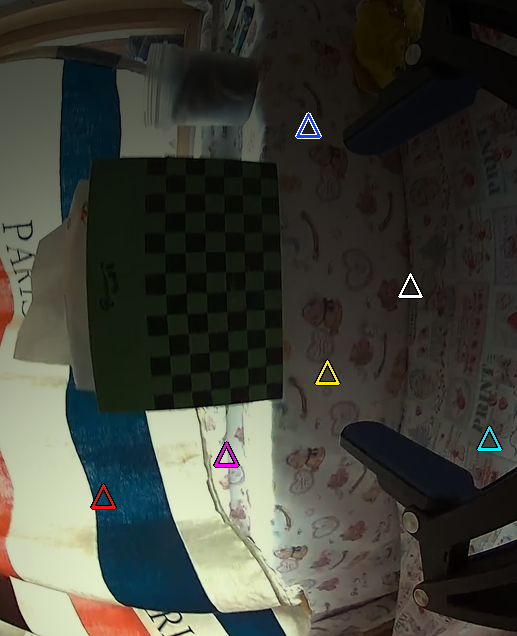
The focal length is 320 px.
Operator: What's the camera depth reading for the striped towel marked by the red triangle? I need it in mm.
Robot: Somewhere near 207mm.
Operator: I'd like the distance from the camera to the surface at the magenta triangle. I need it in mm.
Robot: The camera is 352mm from the surface at the magenta triangle.
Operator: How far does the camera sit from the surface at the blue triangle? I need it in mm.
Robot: Close to 232mm.
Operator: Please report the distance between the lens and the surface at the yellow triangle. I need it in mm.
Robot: The surface at the yellow triangle sits about 256mm away.
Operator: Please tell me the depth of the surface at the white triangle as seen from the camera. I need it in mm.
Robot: 270mm from the camera.
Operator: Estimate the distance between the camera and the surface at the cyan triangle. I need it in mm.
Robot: About 177mm from the camera.
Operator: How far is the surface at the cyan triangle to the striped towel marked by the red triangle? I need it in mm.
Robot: My estimate is 301mm.
